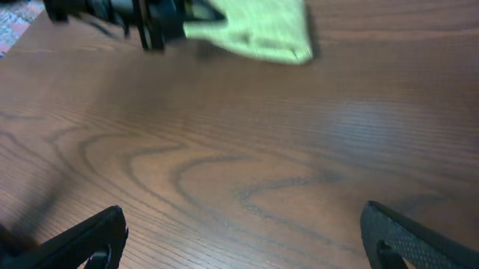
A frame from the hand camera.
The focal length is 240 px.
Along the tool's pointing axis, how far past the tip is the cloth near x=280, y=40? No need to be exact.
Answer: Something like 0.27 meters.
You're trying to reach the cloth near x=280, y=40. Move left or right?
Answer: Right, as far as I can tell.
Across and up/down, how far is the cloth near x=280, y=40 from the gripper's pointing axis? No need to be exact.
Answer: It's 0.05 meters right and 0.05 meters up.
